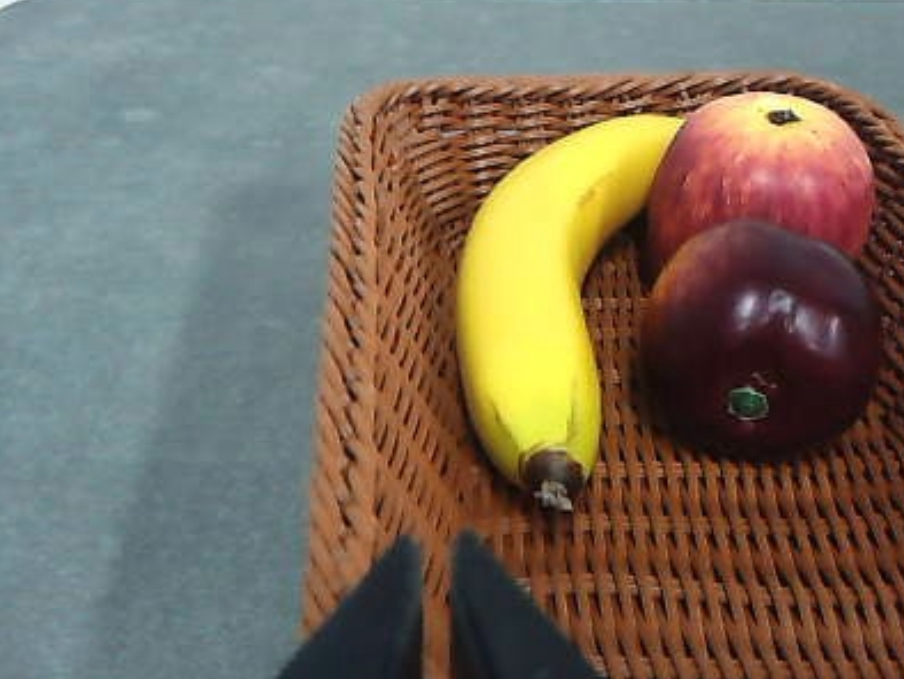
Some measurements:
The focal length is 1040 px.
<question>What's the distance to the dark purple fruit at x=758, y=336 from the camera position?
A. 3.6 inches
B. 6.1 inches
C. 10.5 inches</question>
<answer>C</answer>
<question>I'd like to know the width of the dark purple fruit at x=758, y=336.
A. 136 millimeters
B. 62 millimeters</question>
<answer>B</answer>
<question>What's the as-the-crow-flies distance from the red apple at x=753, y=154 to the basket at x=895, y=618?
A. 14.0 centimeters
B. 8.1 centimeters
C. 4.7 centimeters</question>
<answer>A</answer>
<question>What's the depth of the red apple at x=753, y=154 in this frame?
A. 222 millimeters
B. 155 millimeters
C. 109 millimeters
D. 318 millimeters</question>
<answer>D</answer>
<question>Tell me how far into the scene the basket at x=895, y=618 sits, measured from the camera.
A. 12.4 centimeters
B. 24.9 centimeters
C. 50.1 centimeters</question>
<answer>B</answer>
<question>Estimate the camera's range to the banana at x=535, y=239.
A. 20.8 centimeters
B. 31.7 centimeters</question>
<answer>B</answer>
